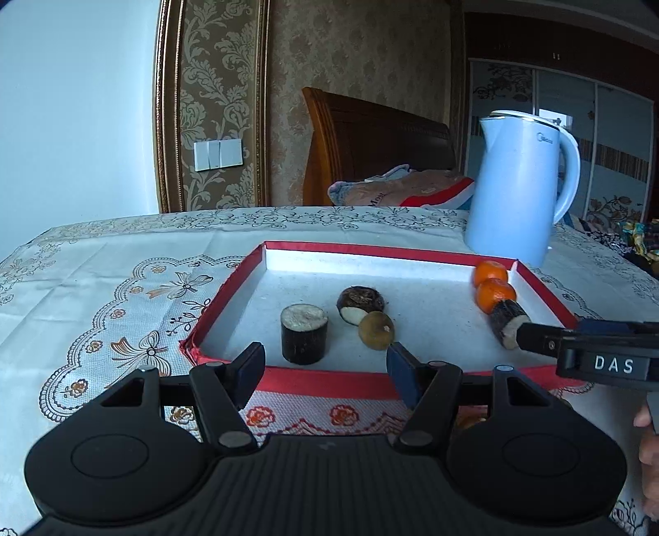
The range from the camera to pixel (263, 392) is 195 mm.
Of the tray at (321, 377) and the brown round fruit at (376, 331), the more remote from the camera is the brown round fruit.
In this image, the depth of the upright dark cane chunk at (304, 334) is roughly 207 mm.
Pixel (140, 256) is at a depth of 389 mm.
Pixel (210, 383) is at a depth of 84 mm.
